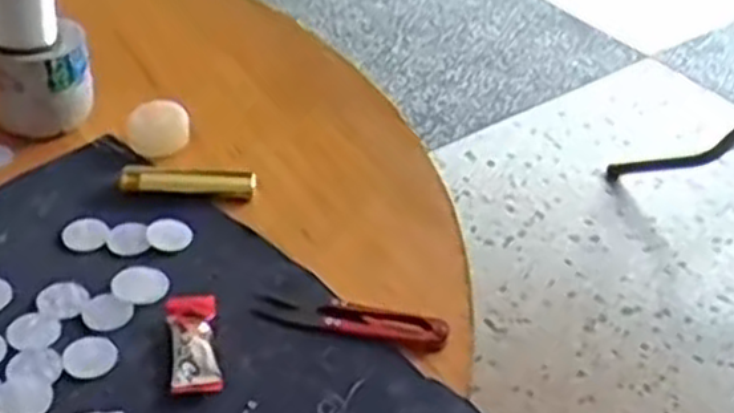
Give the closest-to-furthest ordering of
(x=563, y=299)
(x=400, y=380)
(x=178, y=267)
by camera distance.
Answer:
(x=400, y=380) → (x=178, y=267) → (x=563, y=299)

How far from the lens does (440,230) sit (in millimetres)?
611

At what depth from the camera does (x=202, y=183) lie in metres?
0.607

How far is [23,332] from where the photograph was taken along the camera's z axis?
0.513 m

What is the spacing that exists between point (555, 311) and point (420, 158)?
36.79 inches

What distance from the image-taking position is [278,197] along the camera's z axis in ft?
2.022

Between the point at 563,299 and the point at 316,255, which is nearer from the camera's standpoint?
the point at 316,255

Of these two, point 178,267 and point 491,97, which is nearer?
point 178,267

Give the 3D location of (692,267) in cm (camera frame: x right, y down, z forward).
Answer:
(56.8, 10.8, 166.1)

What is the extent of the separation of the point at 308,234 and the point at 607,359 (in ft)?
3.248

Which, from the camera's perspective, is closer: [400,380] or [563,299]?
[400,380]

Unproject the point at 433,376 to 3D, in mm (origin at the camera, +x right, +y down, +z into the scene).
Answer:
(35, 90, 516)

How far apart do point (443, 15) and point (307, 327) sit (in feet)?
5.645

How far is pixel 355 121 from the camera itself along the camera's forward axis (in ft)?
2.239

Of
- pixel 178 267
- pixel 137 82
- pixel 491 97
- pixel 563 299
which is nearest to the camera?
pixel 178 267

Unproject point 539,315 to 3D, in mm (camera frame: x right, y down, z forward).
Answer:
(274, 173, 1533)

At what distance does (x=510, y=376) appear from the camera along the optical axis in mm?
1431

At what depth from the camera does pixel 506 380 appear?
1.422m

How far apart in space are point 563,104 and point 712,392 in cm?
69.1

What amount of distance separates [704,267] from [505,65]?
25.15 inches

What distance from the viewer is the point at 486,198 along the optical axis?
5.716 ft

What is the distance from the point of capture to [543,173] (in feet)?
5.974

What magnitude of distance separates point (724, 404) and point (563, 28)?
100.4cm
